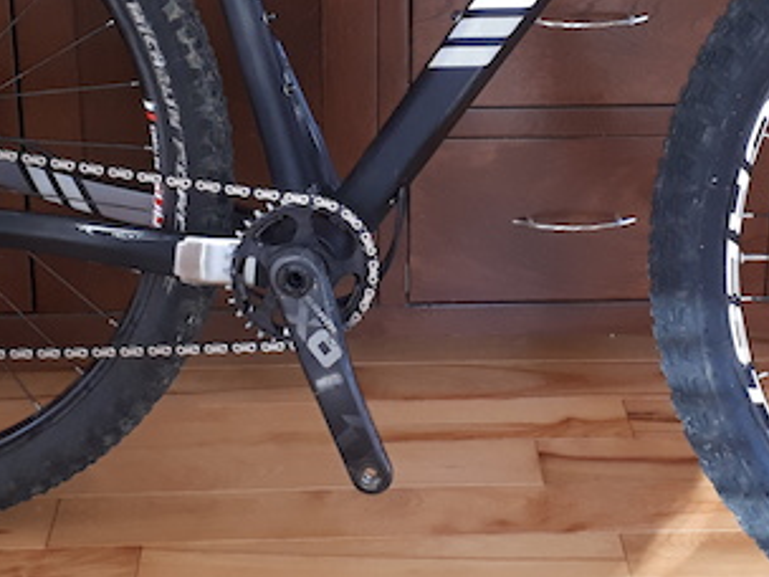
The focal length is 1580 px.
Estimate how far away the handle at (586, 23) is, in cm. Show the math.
Opposite edges: (536, 26), (649, 20)
Physical size ≈ 11.4 cm
Size in pixels = √((649 - 536)² + (26 - 20)²) = 113 px
Depth = focal length · physical size / size in pixels = 1580 · 11.4 / 113 = 159.4 cm
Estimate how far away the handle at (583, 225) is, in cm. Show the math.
Opposite edges: (511, 222), (638, 221)
Physical size ≈ 13.4 cm
Size in pixels = √((638 - 511)² + (222 - 221)²) = 127 px
Depth = focal length · physical size / size in pixels = 1580 · 13.4 / 127 = 166.7 cm
